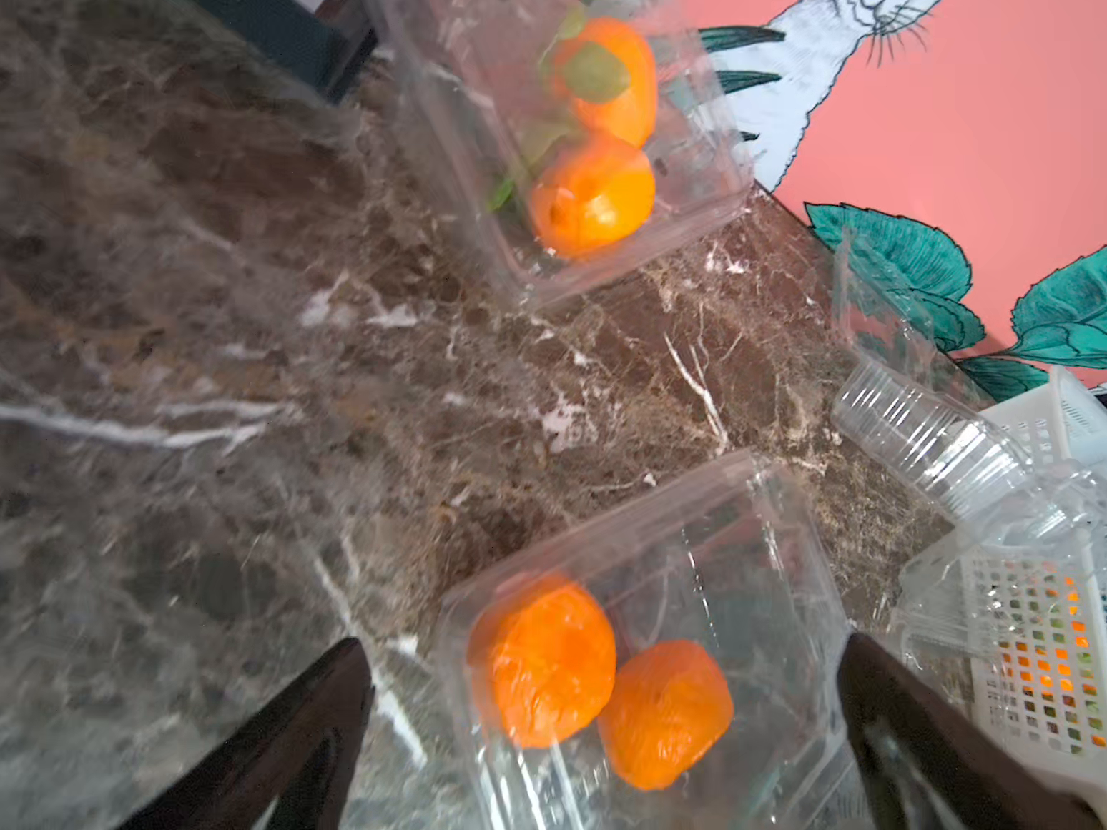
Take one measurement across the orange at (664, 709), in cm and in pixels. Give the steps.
Physical span ≈ 5.8 cm
Edge pixels: (608, 758), (716, 664)
Apparent span = sqrt((716 - 608)^2 + (758 - 664)^2) = 143 px
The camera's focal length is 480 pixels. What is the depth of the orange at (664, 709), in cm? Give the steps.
Depth = focal length * physical span / apparent span = 480 * 5.8 / 143 = 19.5 cm
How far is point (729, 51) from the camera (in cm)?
35.1
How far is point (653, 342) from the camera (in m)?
0.295
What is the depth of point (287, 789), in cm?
7.2
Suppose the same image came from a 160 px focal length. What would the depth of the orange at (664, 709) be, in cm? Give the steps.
Depth = focal length * physical span / apparent span = 160 * 5.8 / 143 = 6.5 cm
